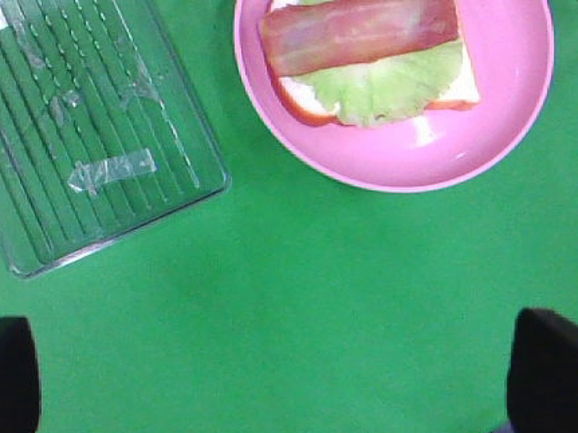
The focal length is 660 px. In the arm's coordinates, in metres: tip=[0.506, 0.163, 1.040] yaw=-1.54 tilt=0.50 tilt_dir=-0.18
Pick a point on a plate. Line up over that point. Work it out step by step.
Plate: pixel (433, 150)
Spot straight below the gripper: (209, 292)
Error right in the image ≈ 0.148 m
Error up in the image ≈ 0.095 m
Image right, in the arm's axes = (cos(yaw), sin(yaw)) = (cos(-1.54), sin(-1.54)) = (0.031, -1.000)
Image up, in the arm's axes = (-sin(yaw), cos(yaw)) = (1.000, 0.031)
Move = error right × image right + error up × image up = 0.148 × (0.031, -1.000) + 0.095 × (1.000, 0.031) = (0.100, -0.145) m
Target = tip + move = (0.506, 0.163) + (0.100, -0.145) = (0.606, 0.018) m
Length of the move = √(0.100² + (-0.145)²) = 0.176 m
Lined up already (within 0.02 m)? 0.176 ≥ 0.02, so no
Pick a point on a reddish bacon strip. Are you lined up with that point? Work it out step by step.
Reddish bacon strip: pixel (338, 32)
Spot straight below the gripper: (209, 292)
Error right in the image ≈ 0.077 m
Error up in the image ≈ 0.166 m
Image right, in the arm's axes = (cos(yaw), sin(yaw)) = (cos(-1.54), sin(-1.54)) = (0.031, -1.000)
Image up, in the arm's axes = (-sin(yaw), cos(yaw)) = (1.000, 0.031)
Move = error right × image right + error up × image up = 0.077 × (0.031, -1.000) + 0.166 × (1.000, 0.031) = (0.168, -0.072) m
Target = tip + move = (0.506, 0.163) + (0.168, -0.072) = (0.674, 0.091) m
Length of the move = √(0.168² + (-0.072)²) = 0.183 m
Lined up (within 0.02 m)? 0.183 ≥ 0.02, so no
